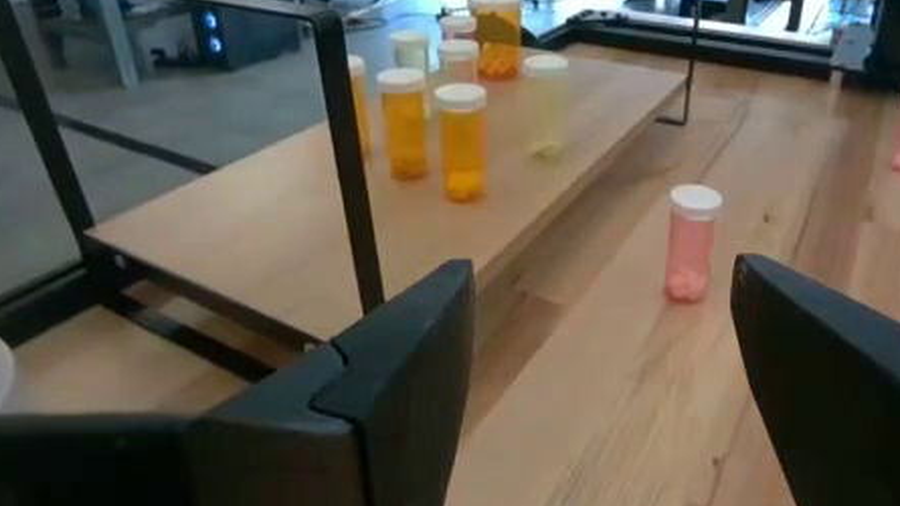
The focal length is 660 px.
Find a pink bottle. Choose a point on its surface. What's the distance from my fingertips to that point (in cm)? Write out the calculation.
Where the fingertips would meet: pixel (602, 287), depth ≈ 11.0 cm
Pink bottle: pixel (692, 241), depth ≈ 34.0 cm
Ahead = object depth − fingertip depth = 34.0 − 11.0 = 23.0 cm
Right of the fingertips ≈ 6.8 cm
Down from the fingertips ≈ 1.7 cm
Total distance = √(ahead² + right² + down²) = √(23.0² + 6.8² + 1.7²) = 24.0 cm
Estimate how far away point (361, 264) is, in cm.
22.8
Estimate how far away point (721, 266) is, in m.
0.39
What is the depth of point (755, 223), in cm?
43.6
